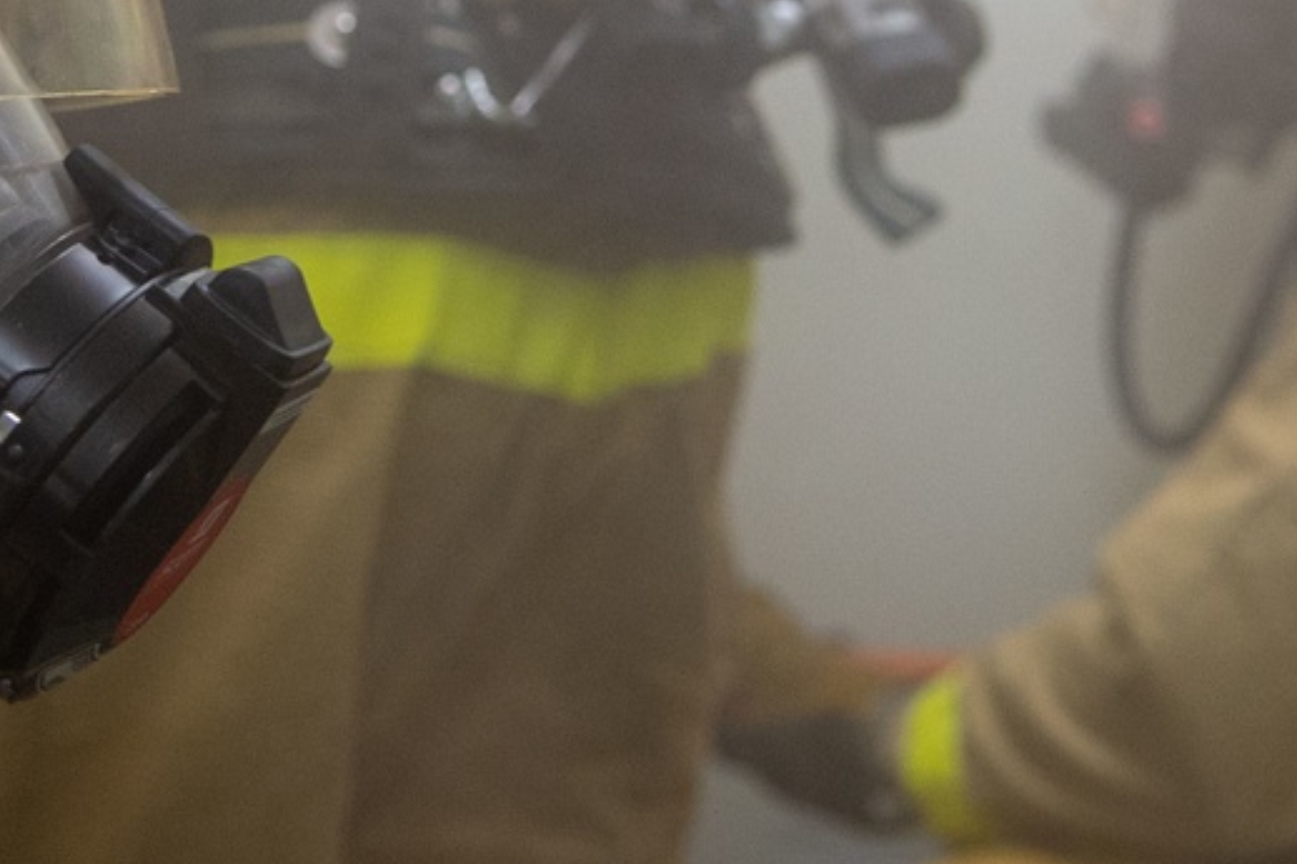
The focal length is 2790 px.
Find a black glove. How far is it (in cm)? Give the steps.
Pixel: (820, 765)
Opposite edges: (722, 725), (910, 810)
Span in the image = sqrt((910 - 722)^2 + (810 - 725)^2) = 206 px
Actual span ≈ 11.5 cm
Distance from the camera = focal length * actual span / span in the image = 2790 * 11.5 / 206 = 155.8 cm
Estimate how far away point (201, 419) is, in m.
0.877
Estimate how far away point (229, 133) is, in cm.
110.5
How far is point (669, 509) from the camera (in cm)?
127.8
